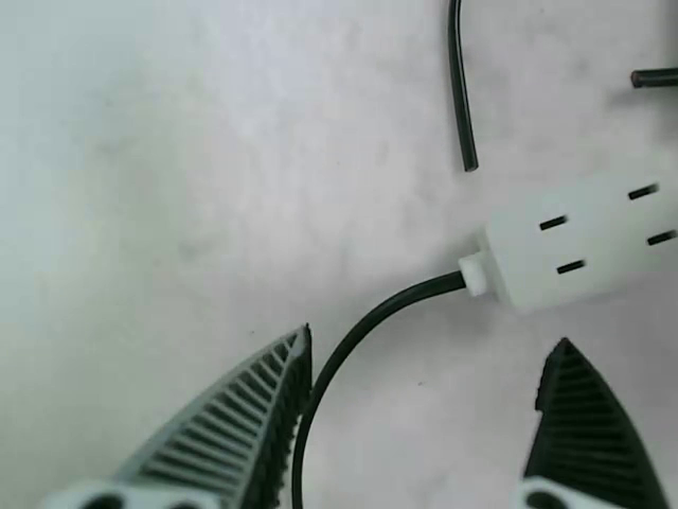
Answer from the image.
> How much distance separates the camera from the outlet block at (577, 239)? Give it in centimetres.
around 11.9 cm
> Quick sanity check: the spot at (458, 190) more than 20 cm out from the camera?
no
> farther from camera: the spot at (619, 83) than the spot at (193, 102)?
no
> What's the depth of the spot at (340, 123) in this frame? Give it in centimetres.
around 15.1 cm
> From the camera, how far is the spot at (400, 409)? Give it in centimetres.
around 14.3 cm
